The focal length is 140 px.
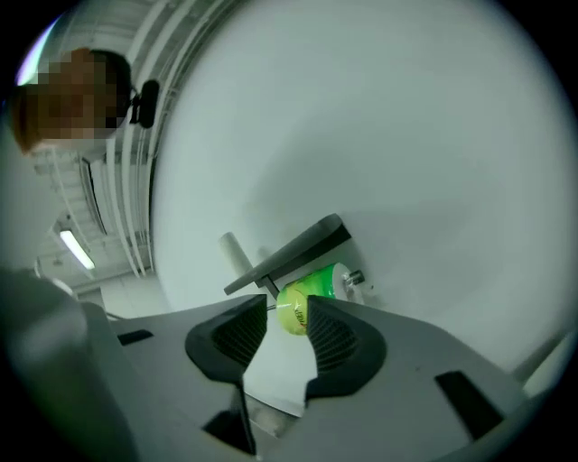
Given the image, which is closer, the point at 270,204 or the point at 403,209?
the point at 403,209

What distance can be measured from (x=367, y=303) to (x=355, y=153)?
268mm

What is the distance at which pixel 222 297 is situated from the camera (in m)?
0.507

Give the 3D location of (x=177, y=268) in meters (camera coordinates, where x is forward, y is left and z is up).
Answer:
(0.849, 0.831, -0.310)

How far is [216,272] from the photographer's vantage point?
494 mm

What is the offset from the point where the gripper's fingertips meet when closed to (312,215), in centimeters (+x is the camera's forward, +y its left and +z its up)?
(14.1, -5.5, 7.6)

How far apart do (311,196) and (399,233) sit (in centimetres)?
16.1

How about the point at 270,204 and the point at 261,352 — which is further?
the point at 261,352

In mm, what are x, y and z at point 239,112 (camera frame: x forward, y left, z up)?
(295, 129, 316)

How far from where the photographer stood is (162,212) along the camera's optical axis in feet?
2.995

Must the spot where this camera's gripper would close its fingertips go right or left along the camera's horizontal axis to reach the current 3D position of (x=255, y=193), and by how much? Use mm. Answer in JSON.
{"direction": "left", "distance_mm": 68}

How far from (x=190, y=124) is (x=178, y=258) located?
0.812 meters

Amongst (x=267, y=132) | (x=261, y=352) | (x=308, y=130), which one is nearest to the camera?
(x=308, y=130)

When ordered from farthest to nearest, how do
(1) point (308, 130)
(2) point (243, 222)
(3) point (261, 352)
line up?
(3) point (261, 352), (2) point (243, 222), (1) point (308, 130)

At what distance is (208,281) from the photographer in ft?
1.826

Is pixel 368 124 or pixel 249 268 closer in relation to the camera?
pixel 368 124

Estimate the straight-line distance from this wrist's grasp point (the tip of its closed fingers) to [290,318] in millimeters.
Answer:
105

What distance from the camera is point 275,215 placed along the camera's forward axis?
29.2 centimetres

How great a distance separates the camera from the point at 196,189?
0.475m

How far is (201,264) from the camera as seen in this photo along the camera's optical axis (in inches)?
22.02

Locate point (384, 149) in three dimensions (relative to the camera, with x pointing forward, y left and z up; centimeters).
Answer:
(16.4, -14.7, 11.9)

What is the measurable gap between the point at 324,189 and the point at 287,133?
139 millimetres

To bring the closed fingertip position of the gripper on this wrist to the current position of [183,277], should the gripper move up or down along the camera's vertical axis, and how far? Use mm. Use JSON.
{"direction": "down", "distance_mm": 295}

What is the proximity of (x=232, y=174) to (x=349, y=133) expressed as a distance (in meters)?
0.296

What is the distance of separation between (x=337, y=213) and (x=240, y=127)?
0.327 metres

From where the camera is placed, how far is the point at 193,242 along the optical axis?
0.566m

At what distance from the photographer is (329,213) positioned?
0.232 meters
